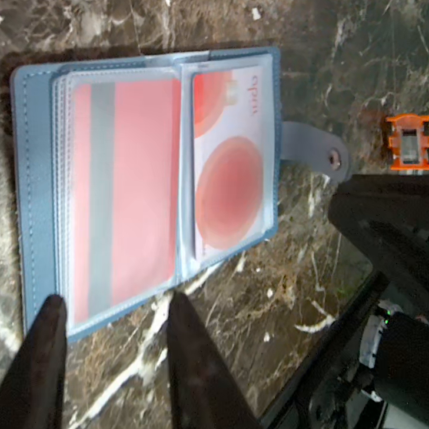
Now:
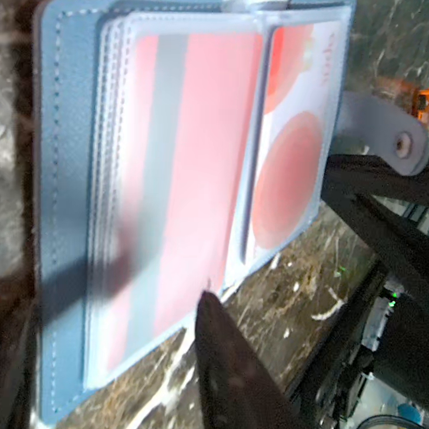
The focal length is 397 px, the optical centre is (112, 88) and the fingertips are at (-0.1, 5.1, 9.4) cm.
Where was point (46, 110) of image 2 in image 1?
[20, 133]
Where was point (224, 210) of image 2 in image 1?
[165, 211]
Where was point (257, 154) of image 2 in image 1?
[193, 169]
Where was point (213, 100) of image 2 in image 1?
[144, 125]
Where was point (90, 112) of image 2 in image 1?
[49, 134]
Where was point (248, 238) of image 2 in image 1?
[196, 237]
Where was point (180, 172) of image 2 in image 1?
[120, 179]
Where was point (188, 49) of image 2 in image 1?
[116, 93]
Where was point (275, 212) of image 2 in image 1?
[220, 217]
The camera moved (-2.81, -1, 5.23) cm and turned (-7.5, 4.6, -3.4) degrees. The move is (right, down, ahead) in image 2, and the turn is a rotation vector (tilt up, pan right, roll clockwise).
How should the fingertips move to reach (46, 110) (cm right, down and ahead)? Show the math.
Match in image 1: (20, 133)
Lens distortion: small
With the camera's turn undone = (20, 133) rotated by (7.5, -4.6, 3.4) degrees = (-15, 75)
Disparity in x = -15 - 46 = -61 px
Pixels from centre = -15 - 112 = -127 px
Depth = (focal length * move right - pixels from centre * move ahead) / disparity = (397 * (-2.81) - (-127) * 5.23) / (-61) = (-1115.57 - (-664.21)) / (-61) = -451.36 / (-61) = 7.4 cm
Right of the camera = (x - centre x) * depth / focal length = (46 - 112) * 7.4 / 397 = -1.2 cm
Down from the camera = (y - centre y) * depth / focal length = (110 - 88) * 7.4 / 397 = 0.4 cm
From the fingertips = (right, down, depth) - fingertips = (-1.2, 0.4, 7.4) - (-0.1, 5.1, 9.4) = (-1.1, -4.7, -2.0) cm
If I closed now, would that point be between the fingertips? no
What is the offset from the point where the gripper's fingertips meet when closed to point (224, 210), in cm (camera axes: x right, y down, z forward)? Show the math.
Match in image 1: (165, 211)
Lens distortion: small
With the camera's turn undone = (165, 211) rotated by (7.5, -4.6, 3.4) degrees = (126, 157)
Disparity in x = 126 - 224 = -98 px
Pixels from centre = 126 - 112 = 14 px
Depth = (focal length * move right - pixels from centre * move ahead) / disparity = (397 * (-2.81) - 14 * 5.23) / (-98) = (-1115.57 - 73.22) / (-98) = -1188.79 / (-98) = 12.1 cm
Right of the camera ≈ 3.4 cm
Down from the camera ≈ 3.5 cm
From the fingertips = (right, down, depth) - fingertips = (3.4, 3.5, 12.1) - (-0.1, 5.1, 9.4) = (3.5, -1.6, 2.7) cm
If I closed now, would that point be between the fingertips? no
